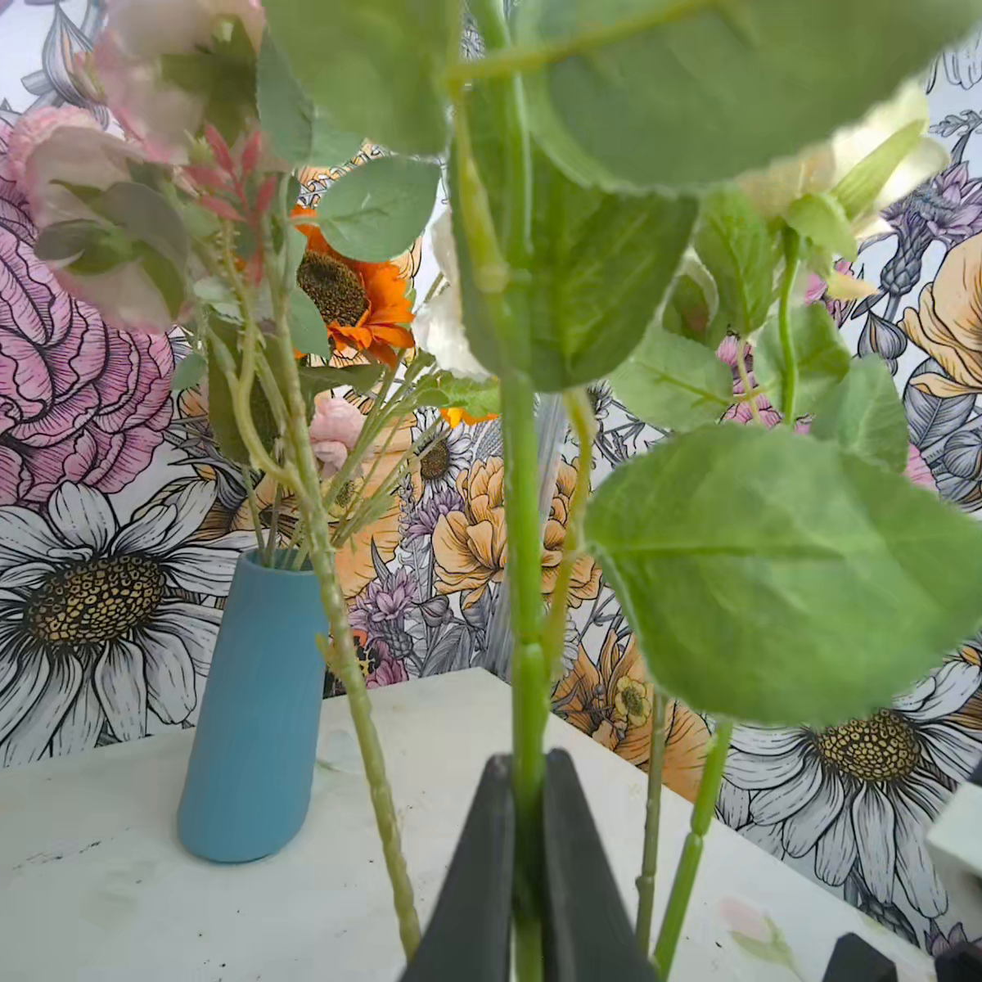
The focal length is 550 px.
For a narrow frame that holds only half the photo, right or left, which half should go in so the blue vase is excluded?
(A) right (B) left
-> (A)
Viewing this photo on a small screen that starts at the top and scrolls down, which of the orange sunflower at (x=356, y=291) or the blue vase comes into view first?
(A) the orange sunflower (B) the blue vase
-> (A)
Splitting the photo into two halves along a vertical line through the gripper, is the orange sunflower missing from the left or right part?
(A) left (B) right
-> (B)
